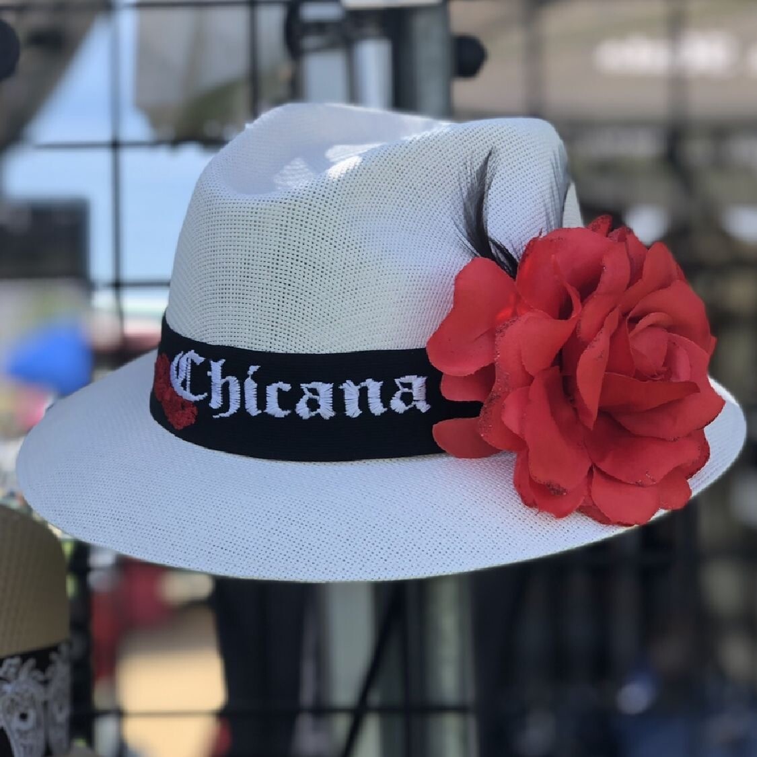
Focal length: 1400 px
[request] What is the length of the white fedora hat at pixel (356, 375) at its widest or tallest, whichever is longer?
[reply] 26.7 centimetres
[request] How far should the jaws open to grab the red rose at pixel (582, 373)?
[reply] 11.1 centimetres
